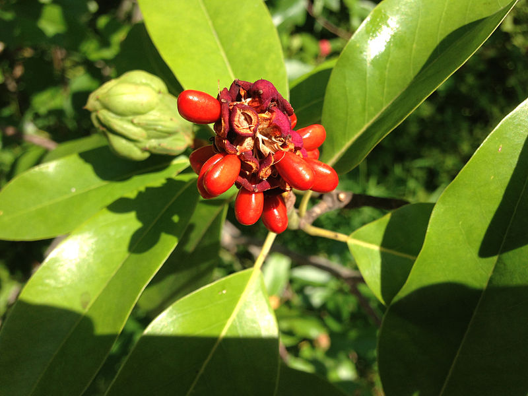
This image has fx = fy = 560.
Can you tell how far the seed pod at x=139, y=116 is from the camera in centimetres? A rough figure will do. Judging by eye, the seed pod at x=139, y=116 is 20 cm from the camera.
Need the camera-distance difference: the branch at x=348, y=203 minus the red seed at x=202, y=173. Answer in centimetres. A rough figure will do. The camera's distance to the branch at x=348, y=203 is greater than its distance to the red seed at x=202, y=173 by 6 cm.
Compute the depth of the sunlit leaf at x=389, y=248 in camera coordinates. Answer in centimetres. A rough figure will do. The depth at the sunlit leaf at x=389, y=248 is 21 cm.
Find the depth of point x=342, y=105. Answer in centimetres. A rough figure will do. From where the picture was taken, point x=342, y=105 is about 20 cm away.
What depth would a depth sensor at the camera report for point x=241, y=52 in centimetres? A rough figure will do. The depth of point x=241, y=52 is 21 cm.
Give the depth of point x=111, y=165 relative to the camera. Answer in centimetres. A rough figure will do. Point x=111, y=165 lies at roughly 23 cm from the camera.
